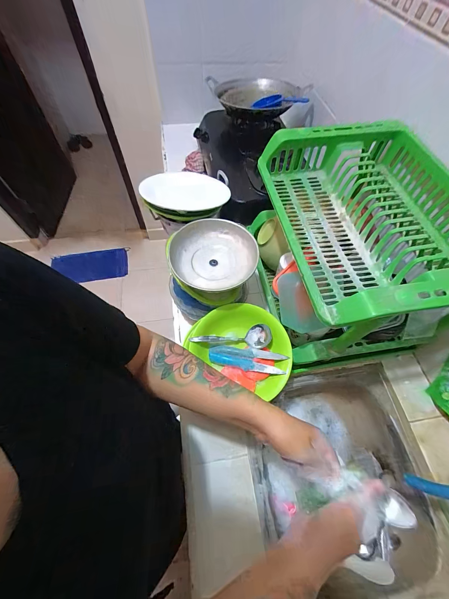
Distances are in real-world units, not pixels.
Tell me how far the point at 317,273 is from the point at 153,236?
5.199ft

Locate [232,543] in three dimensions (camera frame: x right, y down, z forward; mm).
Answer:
(15, 442, 437)

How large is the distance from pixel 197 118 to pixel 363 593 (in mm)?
1601

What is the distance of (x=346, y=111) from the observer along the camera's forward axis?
1.20 m

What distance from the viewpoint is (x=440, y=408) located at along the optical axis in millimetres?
579

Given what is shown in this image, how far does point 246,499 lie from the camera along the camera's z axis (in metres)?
0.48

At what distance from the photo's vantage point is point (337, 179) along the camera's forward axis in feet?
1.94

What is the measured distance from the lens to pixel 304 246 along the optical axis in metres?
0.51

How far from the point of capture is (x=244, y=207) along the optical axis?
0.80 m

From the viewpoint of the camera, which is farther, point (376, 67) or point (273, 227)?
point (376, 67)

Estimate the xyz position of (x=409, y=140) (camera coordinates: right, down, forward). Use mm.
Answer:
(436, -376, 571)

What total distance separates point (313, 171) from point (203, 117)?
29.87 inches

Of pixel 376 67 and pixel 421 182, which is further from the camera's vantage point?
pixel 376 67

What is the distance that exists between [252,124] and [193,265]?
2.466ft

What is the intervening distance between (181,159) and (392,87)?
3.492ft

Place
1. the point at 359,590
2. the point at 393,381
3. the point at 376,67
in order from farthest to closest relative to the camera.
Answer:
the point at 376,67 > the point at 393,381 > the point at 359,590

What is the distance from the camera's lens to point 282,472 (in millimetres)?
597

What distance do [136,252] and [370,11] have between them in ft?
5.48

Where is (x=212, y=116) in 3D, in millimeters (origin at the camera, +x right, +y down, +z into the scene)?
(-54, -808, 1069)

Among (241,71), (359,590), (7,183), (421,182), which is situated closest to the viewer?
(359,590)

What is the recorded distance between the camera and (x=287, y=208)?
1.836ft

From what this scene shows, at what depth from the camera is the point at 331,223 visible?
55.6cm
